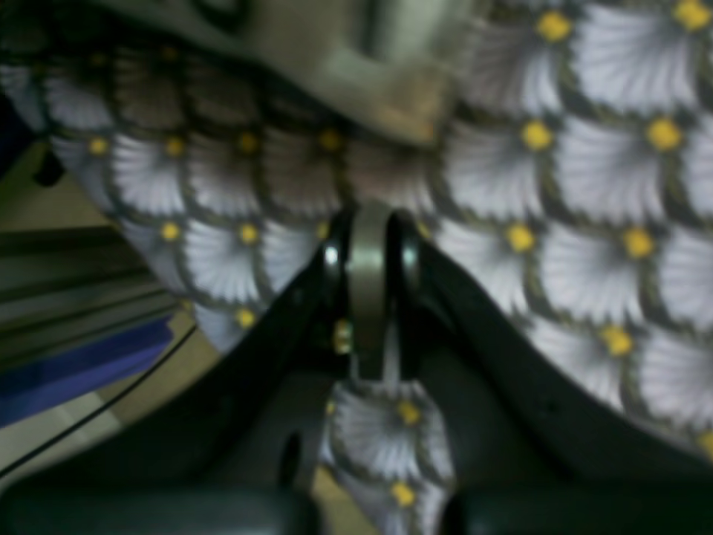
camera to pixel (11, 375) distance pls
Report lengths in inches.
9.8 in
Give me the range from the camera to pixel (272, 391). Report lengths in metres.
0.064 m
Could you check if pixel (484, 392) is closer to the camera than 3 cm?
no
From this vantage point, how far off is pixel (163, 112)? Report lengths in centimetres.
12.8 cm
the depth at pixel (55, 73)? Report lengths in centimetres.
13.9 cm
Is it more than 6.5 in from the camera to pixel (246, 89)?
no
